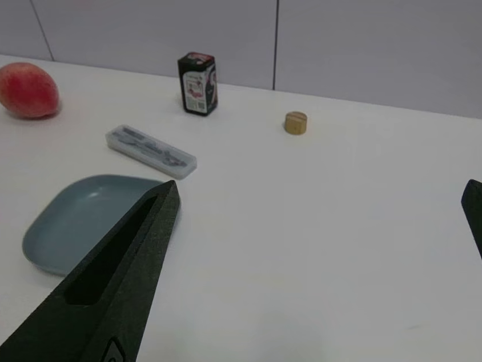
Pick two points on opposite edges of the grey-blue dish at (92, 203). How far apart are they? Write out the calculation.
Actual span ≈ 12.7 cm
Opposite edges: (32, 263), (122, 176)
Span in pixels = √((122 - 32)² + (263 - 176)²) = 125 px
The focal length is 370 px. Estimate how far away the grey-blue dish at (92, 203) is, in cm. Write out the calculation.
Depth = focal length · actual span / span in pixels = 370 · 12.7 / 125 = 37.6 cm
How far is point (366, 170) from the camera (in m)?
0.49
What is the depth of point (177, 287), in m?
0.35
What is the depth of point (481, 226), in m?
0.11
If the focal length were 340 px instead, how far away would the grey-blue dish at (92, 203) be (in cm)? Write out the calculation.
Depth = focal length · actual span / span in pixels = 340 · 12.7 / 125 = 34.5 cm
